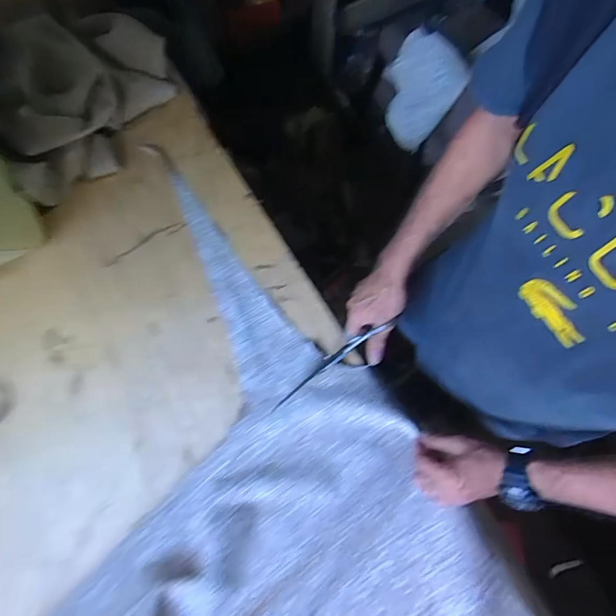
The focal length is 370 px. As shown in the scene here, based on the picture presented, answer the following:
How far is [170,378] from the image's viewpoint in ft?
1.986

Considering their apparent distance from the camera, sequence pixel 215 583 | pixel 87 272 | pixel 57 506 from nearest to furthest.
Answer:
1. pixel 215 583
2. pixel 57 506
3. pixel 87 272

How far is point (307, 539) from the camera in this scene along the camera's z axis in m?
0.543

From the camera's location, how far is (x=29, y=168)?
61.8cm

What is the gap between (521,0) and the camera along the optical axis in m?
1.087

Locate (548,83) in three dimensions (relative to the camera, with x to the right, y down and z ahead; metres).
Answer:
(0.165, -0.154, 0.257)

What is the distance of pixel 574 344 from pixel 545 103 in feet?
0.591

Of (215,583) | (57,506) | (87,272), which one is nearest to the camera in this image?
(215,583)

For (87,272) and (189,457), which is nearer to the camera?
(189,457)

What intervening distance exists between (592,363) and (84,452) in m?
0.660

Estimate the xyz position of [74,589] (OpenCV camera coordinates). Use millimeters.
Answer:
(-328, 396, 528)

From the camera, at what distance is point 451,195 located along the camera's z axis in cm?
47.1

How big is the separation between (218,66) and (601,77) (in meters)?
1.383

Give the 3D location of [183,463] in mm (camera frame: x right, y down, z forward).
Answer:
(-188, 236, 567)

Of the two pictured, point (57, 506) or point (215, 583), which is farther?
point (57, 506)

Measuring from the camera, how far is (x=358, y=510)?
1.788ft

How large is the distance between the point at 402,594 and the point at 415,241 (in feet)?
1.606

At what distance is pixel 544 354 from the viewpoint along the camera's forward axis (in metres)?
0.327

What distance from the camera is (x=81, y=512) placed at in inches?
22.13

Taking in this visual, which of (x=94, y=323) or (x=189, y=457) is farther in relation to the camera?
(x=94, y=323)

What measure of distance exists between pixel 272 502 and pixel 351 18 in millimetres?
1782

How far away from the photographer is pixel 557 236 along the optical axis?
273 mm

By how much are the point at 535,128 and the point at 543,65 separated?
4.1 cm
